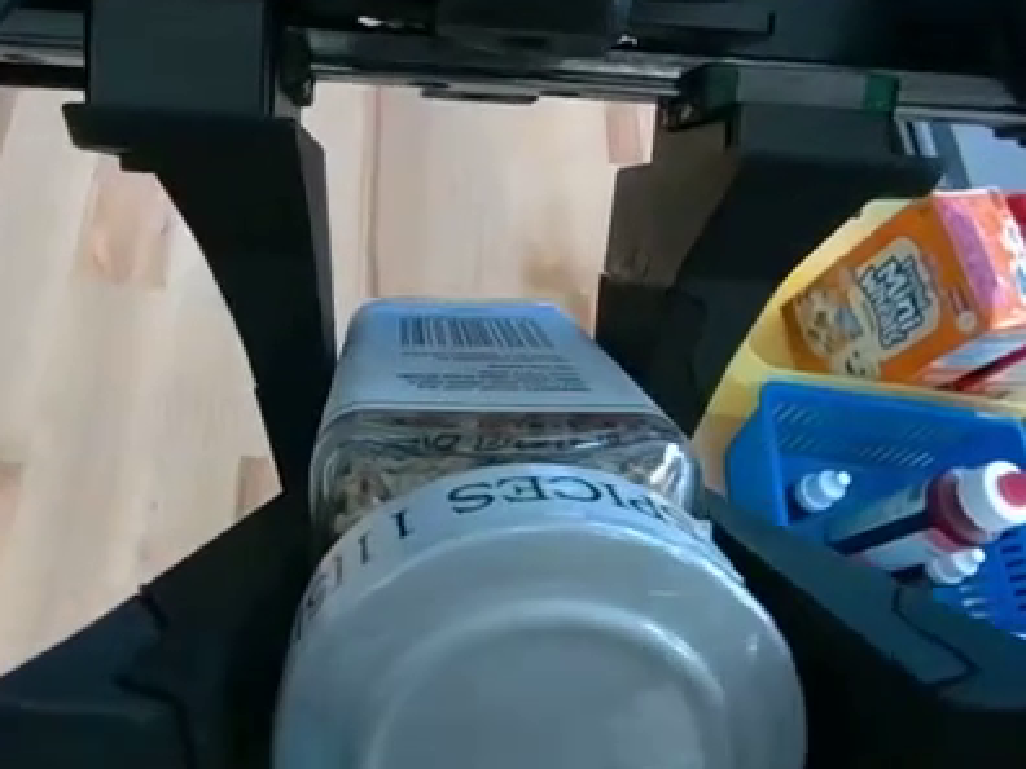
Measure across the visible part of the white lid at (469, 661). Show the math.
Physical span: about 3.9 cm
Edge pixels: (288, 661), (788, 661)
Span in pixels = 788 - 288 = 500 px
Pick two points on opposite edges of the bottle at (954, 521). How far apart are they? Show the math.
Physical span: about 3.2 cm
Edge pixels: (939, 476), (963, 548)
Span in pixels = sqrt((963 - 939)^2 + (548 - 476)^2) = 76 px
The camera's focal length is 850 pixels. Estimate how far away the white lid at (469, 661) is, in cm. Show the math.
Depth = focal length * physical span / span in pixels = 850 * 3.9 / 500 = 6.6 cm
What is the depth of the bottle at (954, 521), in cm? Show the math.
Depth = focal length * physical span / span in pixels = 850 * 3.2 / 76 = 35.8 cm
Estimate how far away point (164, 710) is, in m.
0.058
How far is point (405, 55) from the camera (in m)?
0.120
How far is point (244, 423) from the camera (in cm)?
38.4
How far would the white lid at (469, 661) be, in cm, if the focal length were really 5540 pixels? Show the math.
Depth = focal length * physical span / span in pixels = 5540 * 3.9 / 500 = 43.2 cm
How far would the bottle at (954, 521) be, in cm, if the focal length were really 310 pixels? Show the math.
Depth = focal length * physical span / span in pixels = 310 * 3.2 / 76 = 13.1 cm
